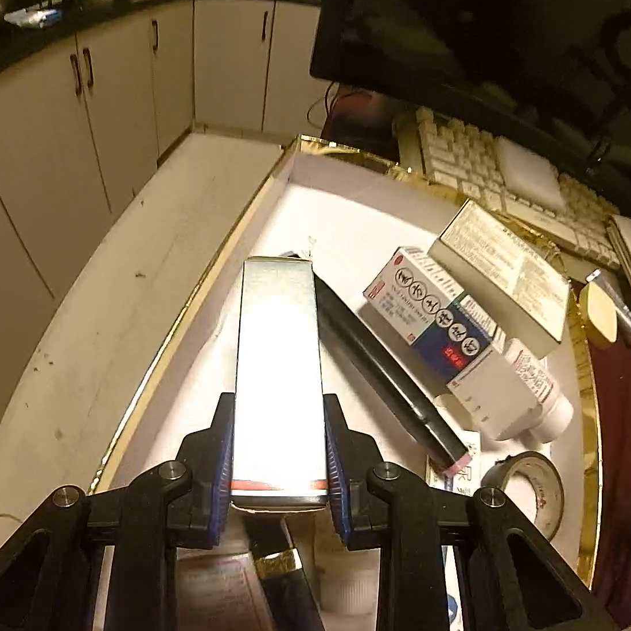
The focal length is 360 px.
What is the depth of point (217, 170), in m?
1.370
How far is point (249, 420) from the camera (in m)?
0.101
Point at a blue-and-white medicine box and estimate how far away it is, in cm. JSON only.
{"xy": [430, 314], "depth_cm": 15.9}
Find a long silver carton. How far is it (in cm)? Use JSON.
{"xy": [279, 372], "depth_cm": 11.2}
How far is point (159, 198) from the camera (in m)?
1.240
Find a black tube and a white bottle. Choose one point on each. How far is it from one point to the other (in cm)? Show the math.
Black tube: pixel (381, 366), depth ~ 14.8 cm
White bottle: pixel (539, 389), depth ~ 14.1 cm
Gap across the image ~ 8.9 cm
Depth gap = 14.8 - 14.1 = 0.7 cm
Straight-line distance = sqrt(gap across the image**2 + depth gap**2) = sqrt(8.9**2 + 0.7**2) = 8.9 cm
